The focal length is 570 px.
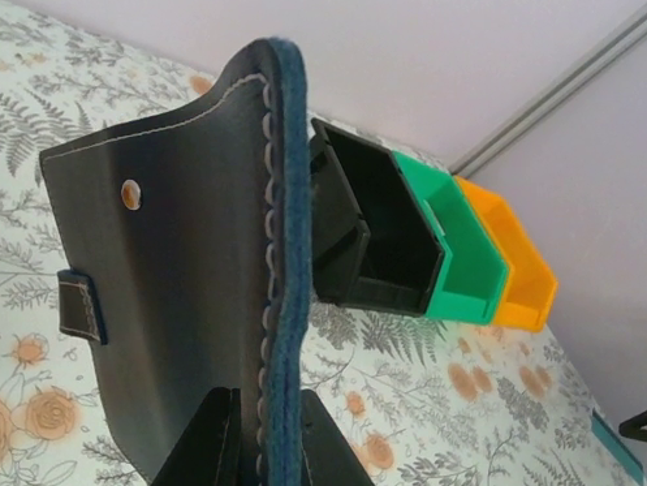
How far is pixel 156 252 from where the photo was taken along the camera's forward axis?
0.113m

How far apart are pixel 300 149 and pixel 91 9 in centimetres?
54.4

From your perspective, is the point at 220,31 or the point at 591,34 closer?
the point at 220,31

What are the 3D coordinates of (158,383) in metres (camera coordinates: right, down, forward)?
(-0.040, 0.033, 0.132)

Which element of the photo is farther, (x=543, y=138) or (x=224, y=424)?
(x=543, y=138)

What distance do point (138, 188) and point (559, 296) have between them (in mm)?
891

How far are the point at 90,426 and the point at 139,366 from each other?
0.197m

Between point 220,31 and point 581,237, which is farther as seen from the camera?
point 581,237

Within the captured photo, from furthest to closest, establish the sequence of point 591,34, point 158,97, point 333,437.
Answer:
point 591,34 → point 158,97 → point 333,437

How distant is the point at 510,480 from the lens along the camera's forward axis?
0.552 m

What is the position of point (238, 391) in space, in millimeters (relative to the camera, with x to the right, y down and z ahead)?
(-14, 23, 89)

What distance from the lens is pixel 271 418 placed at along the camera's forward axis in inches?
2.77

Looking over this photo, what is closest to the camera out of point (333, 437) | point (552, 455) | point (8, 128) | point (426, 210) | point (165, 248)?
point (333, 437)

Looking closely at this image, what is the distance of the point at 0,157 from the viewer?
0.363 meters

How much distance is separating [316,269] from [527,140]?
591 millimetres

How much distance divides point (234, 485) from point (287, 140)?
0.145 ft

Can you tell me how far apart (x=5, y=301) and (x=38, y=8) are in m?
0.322

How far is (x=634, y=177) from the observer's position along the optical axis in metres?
0.855

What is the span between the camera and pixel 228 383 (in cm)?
9.5

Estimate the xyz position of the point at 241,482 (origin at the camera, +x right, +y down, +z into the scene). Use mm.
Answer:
(-11, 32, 75)

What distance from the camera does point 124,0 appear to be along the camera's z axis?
519 mm

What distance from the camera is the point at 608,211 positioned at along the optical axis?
873 millimetres

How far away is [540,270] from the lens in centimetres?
73.6
